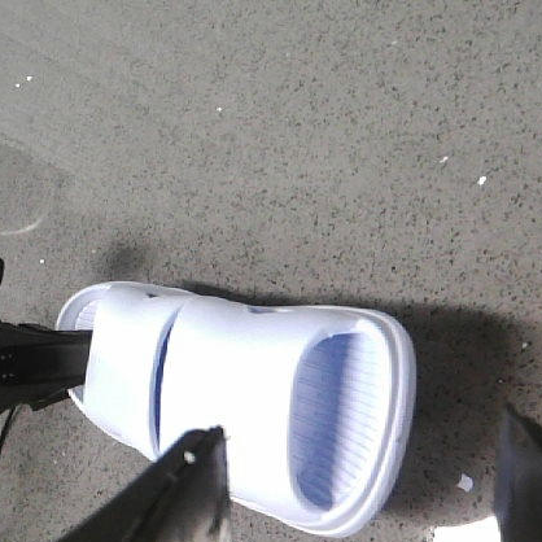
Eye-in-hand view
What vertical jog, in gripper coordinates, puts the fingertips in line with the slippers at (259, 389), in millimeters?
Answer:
Down by 63 mm.
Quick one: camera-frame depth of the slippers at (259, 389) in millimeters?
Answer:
Roughly 275 mm.
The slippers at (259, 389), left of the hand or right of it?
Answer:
Left.
